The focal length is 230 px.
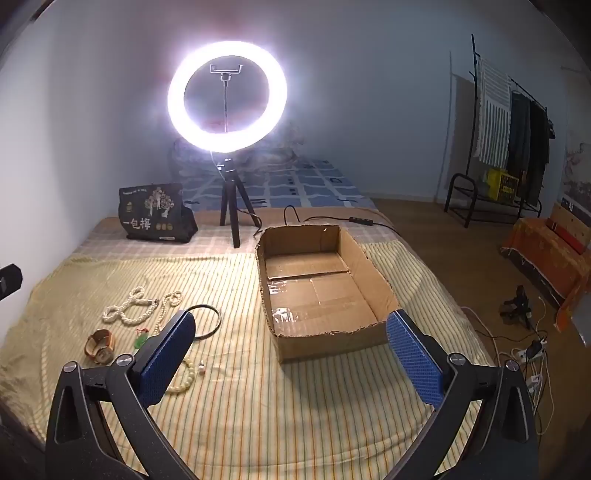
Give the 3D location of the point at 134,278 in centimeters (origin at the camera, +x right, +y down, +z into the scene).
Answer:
(-32.6, 7.0, 39.0)

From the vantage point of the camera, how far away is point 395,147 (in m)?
1.653

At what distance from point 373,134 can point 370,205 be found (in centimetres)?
116.6

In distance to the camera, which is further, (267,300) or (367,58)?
(367,58)

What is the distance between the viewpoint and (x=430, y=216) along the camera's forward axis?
5.161 ft

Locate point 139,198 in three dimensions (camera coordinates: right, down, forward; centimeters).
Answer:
(-40.4, -12.5, 49.9)

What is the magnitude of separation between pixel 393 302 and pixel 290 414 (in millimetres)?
195

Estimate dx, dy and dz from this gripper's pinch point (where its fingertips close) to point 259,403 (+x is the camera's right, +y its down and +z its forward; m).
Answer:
(-0.037, 0.146, 0.085)

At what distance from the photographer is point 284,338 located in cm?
22.8

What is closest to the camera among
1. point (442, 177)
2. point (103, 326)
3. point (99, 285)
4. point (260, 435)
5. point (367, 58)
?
point (260, 435)

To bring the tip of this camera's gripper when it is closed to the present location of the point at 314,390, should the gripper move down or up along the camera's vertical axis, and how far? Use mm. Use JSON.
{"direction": "down", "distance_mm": 136}

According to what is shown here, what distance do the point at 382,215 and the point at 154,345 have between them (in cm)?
73.0

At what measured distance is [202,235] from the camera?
56.1 centimetres

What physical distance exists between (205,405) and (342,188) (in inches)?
38.23

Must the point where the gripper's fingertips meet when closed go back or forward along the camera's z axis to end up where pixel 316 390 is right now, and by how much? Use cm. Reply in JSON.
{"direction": "forward", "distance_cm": 10.0}

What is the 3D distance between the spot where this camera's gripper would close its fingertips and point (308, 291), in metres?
0.255

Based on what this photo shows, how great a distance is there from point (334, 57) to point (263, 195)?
4.439 ft

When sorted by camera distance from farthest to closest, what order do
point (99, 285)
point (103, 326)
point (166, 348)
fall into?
point (99, 285), point (103, 326), point (166, 348)

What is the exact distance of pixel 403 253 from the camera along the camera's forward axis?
47.4 cm

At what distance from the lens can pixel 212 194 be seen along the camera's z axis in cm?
87.8

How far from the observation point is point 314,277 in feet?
1.337

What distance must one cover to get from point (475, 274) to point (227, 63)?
1390 millimetres

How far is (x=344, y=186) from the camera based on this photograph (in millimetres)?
1039

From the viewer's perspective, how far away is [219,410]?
0.201 metres

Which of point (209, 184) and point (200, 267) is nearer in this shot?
point (200, 267)

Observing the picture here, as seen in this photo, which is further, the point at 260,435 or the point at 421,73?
the point at 421,73

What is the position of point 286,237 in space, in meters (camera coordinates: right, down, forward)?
(-0.009, -0.015, 0.461)
